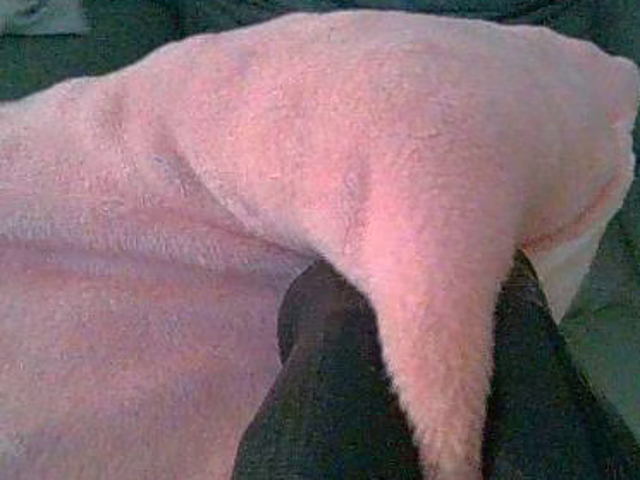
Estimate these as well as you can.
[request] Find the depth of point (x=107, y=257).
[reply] It's 11.5 centimetres away.
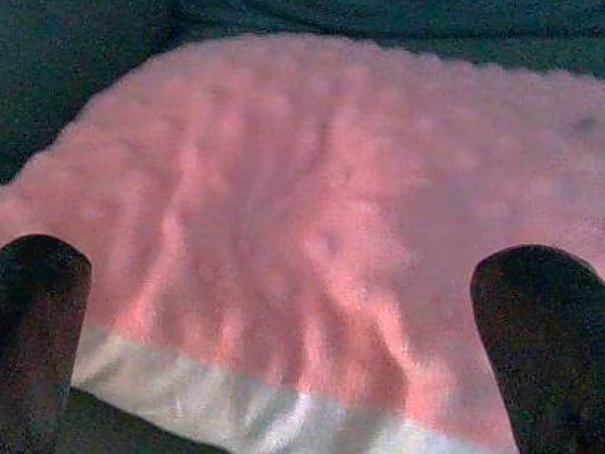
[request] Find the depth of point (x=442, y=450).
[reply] It's 16.4 centimetres away.
